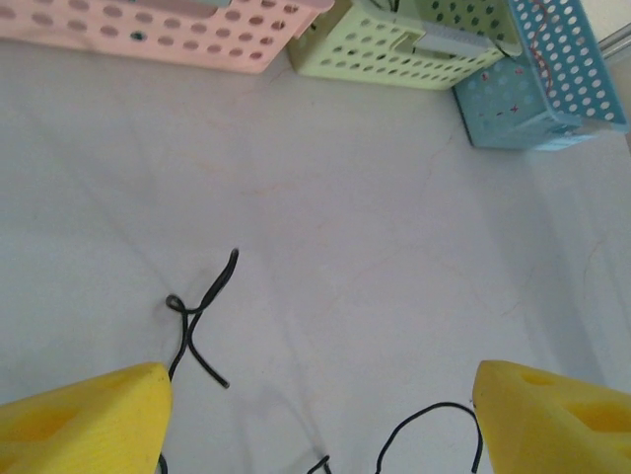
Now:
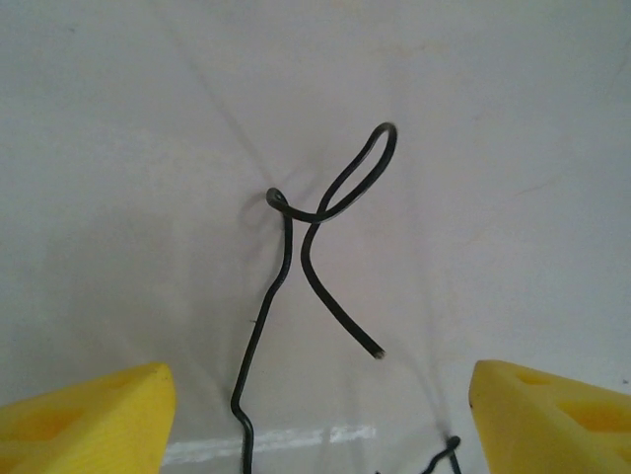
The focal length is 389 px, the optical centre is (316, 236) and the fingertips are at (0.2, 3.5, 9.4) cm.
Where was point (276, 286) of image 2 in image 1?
[176, 362]
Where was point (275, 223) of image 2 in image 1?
[175, 318]
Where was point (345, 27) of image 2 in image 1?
[216, 183]
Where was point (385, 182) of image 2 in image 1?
[253, 280]
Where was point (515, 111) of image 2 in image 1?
[349, 218]
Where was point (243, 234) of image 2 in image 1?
[154, 328]
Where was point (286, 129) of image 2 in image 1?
[179, 255]
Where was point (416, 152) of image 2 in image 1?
[275, 255]
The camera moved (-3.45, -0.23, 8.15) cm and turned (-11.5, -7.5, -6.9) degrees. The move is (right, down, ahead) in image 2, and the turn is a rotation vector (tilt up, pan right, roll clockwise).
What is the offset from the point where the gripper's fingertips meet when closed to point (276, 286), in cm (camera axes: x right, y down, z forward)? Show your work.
Same point in image 1: (176, 362)
Lens distortion: small
Without the rotation = (176, 362) rotated by (11.5, 7.5, 6.9) degrees = (227, 264)
Disparity in x = 227 - 276 = -49 px
Pixels from centre = 227 - 316 = -89 px
Depth = (focal length * move right - pixels from centre * move ahead) / disparity = (389 * (-3.45) - (-89) * 8.15) / (-49) = (-1342.05 - (-725.35)) / (-49) = -616.7 / (-49) = 12.6 cm
Right of the camera = (x - centre x) * depth / focal length = (276 - 316) * 12.6 / 389 = -1.3 cm
Down from the camera = (y - centre y) * depth / focal length = (286 - 236) * 12.6 / 389 = 1.6 cm
From the fingertips = (right, down, depth) - fingertips = (-1.3, 1.6, 12.6) - (0.2, 3.5, 9.4) = (-1.5, -1.9, 3.2) cm
Between the fingers? no
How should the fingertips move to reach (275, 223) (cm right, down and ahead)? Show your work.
Same point in image 1: (175, 318)
Lens distortion: small
Without the rotation = (175, 318) rotated by (11.5, 7.5, 6.9) degrees = (229, 224)
Disparity in x = 229 - 275 = -46 px
Pixels from centre = 229 - 316 = -87 px
Depth = (focal length * move right - pixels from centre * move ahead) / disparity = (389 * (-3.45) - (-87) * 8.15) / (-46) = (-1342.05 - (-709.05)) / (-46) = -633 / (-46) = 13.8 cm
Right of the camera = (x - centre x) * depth / focal length = (275 - 316) * 13.8 / 389 = -1.5 cm
Down from the camera = (y - centre y) * depth / focal length = (223 - 236) * 13.8 / 389 = -0.5 cm
From the fingertips = (right, down, depth) - fingertips = (-1.5, -0.5, 13.8) - (0.2, 3.5, 9.4) = (-1.7, -4.0, 4.4) cm
Between the fingers? no
